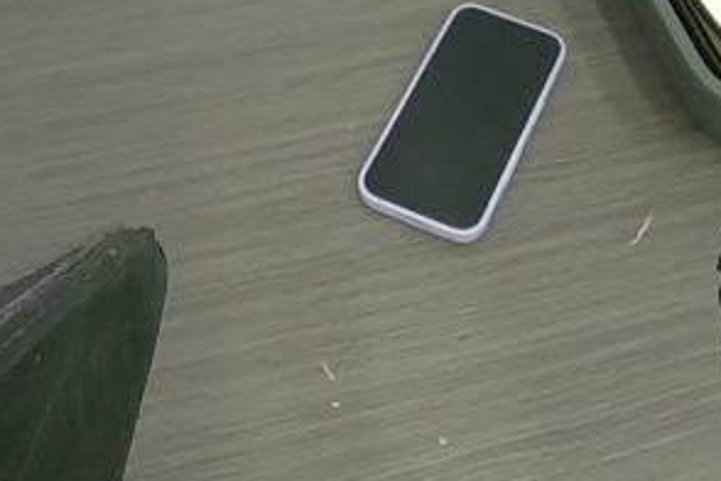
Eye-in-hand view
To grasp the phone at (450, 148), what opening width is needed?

The phone at (450, 148) is approximately 7.6cm in width.

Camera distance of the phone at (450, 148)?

The phone at (450, 148) sits 54.4cm from the camera.

